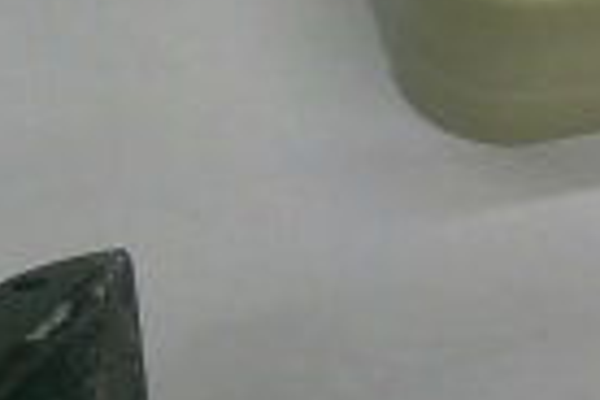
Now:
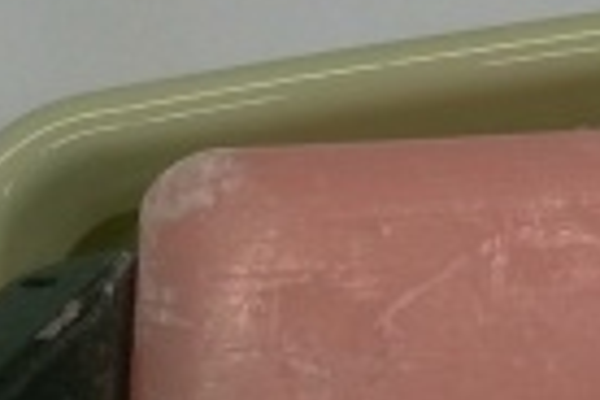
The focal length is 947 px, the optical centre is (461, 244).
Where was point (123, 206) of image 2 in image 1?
out of view
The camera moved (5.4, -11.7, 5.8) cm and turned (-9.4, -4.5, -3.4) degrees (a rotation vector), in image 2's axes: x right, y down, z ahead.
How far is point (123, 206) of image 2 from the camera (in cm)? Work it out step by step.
Match in image 1: out of view, so can't triangulate
Depth: about 11.2 cm
